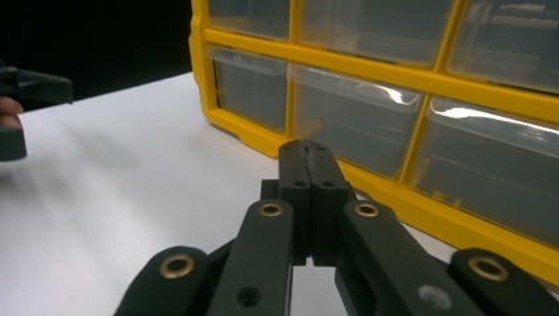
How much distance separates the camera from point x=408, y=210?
Approximately 229 mm.
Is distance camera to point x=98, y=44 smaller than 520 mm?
No.
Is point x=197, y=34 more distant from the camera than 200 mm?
Yes.
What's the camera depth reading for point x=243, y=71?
Approximately 306 mm.
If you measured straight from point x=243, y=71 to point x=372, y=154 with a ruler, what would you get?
Approximately 161 mm.
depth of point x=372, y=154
Approximately 244 mm.
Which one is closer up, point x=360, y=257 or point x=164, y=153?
Point x=360, y=257.
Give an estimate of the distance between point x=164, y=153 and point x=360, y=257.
Approximately 297 mm.
